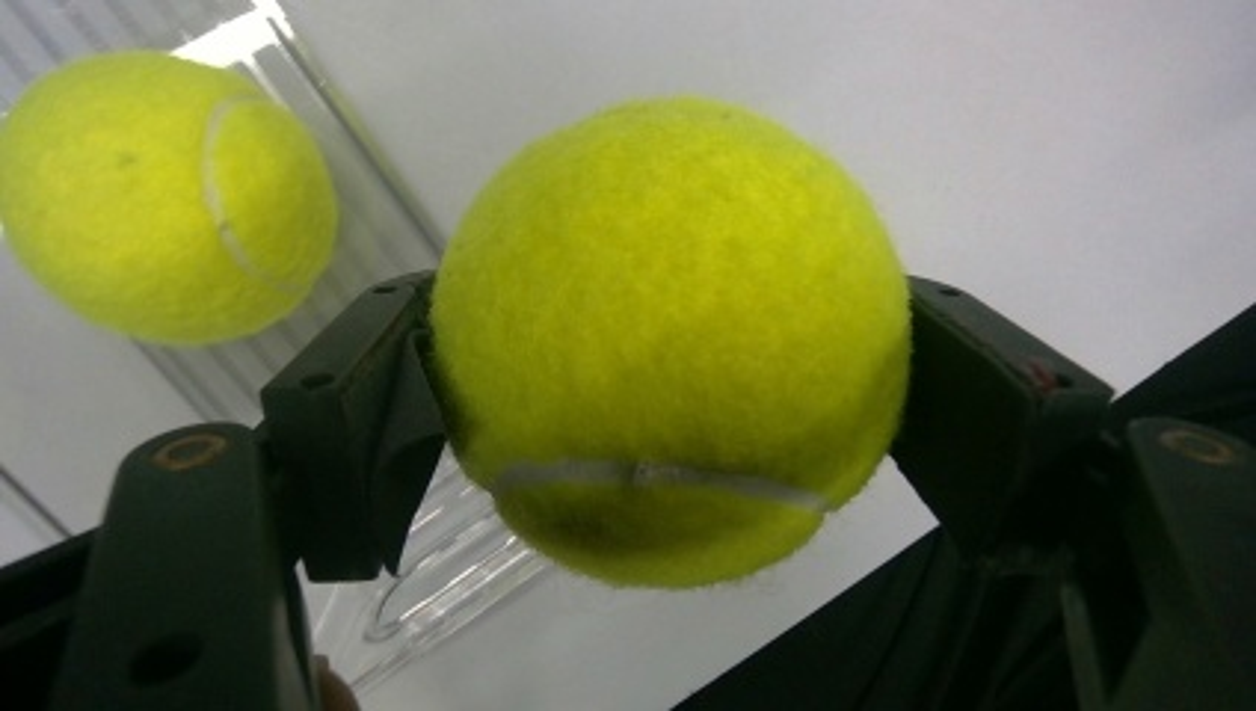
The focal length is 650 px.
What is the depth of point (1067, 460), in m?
0.066
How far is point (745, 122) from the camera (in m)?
0.069
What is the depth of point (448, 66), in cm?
19.4
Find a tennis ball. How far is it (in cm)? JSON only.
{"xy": [167, 199], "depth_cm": 12.8}
